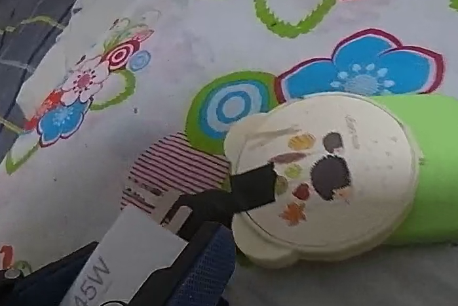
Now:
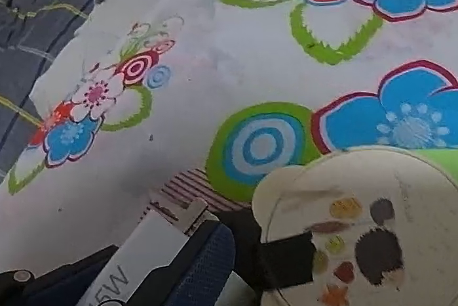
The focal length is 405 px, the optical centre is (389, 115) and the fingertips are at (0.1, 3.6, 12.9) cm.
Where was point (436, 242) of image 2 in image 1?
[379, 163]
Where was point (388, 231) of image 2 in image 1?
[337, 157]
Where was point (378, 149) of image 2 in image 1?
[329, 94]
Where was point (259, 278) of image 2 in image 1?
[230, 204]
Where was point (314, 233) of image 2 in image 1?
[275, 163]
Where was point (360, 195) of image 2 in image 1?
[314, 130]
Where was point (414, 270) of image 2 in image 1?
[361, 186]
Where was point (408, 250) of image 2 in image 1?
[355, 171]
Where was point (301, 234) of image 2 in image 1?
[264, 165]
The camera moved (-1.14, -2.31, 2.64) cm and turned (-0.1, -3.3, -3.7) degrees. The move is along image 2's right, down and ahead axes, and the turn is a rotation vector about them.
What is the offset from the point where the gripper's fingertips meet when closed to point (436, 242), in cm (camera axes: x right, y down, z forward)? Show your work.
Same point in image 1: (379, 163)
Lens distortion: small
Corrected for the turn = (379, 163) rotated by (0.1, 3.3, 3.7) degrees = (399, 162)
Shift in y = 162 - 242 = -80 px
Pixels from centre = 162 - 115 = 47 px
Depth = (focal length * move down - pixels from centre * move ahead) / shift = (405 * (-2.31) - 47 * 2.64) / (-80) = (-935.55 - 124.08) / (-80) = -1059.63 / (-80) = 13.2 cm
Right of the camera ~ 1.6 cm
Down from the camera ~ 4.3 cm
From the fingertips = (right, down, depth) - fingertips = (1.6, 4.3, 13.2) - (0.1, 3.6, 12.9) = (1.5, 0.7, 0.3) cm
Between the fingers? yes
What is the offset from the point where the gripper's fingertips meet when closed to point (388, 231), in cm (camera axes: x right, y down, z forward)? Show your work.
Same point in image 1: (337, 157)
Lens distortion: small
Corrected for the turn = (337, 157) rotated by (0.1, 3.3, 3.7) degrees = (358, 153)
Shift in y = 153 - 231 = -78 px
Pixels from centre = 153 - 115 = 38 px
Depth = (focal length * move down - pixels from centre * move ahead) / shift = (405 * (-2.31) - 38 * 2.64) / (-78) = (-935.55 - 100.32) / (-78) = -1035.87 / (-78) = 13.3 cm
Right of the camera = (x - centre x) * depth / focal length = (388 - 389) * 13.3 / 405 = 0.0 cm
Down from the camera = (y - centre y) * depth / focal length = (231 - 115) * 13.3 / 405 = 3.8 cm
From the fingertips = (right, down, depth) - fingertips = (0.0, 3.8, 13.3) - (0.1, 3.6, 12.9) = (-0.1, 0.2, 0.4) cm
Between the fingers? yes
